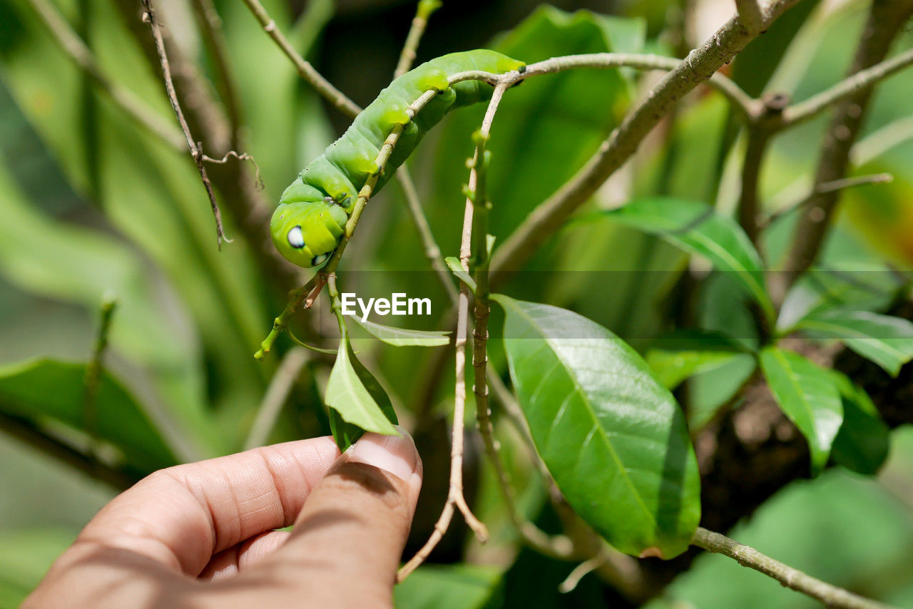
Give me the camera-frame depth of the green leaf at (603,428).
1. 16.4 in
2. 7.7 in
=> 2. 7.7 in
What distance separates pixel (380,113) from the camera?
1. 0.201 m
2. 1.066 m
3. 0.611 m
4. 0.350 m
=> 1. 0.201 m
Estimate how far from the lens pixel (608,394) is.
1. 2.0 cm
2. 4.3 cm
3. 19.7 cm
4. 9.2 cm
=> 3. 19.7 cm
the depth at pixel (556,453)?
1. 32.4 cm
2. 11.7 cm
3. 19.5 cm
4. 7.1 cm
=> 3. 19.5 cm
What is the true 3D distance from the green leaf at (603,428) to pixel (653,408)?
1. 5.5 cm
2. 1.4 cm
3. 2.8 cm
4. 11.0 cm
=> 2. 1.4 cm
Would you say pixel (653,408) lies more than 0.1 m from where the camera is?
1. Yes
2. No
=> 1. Yes
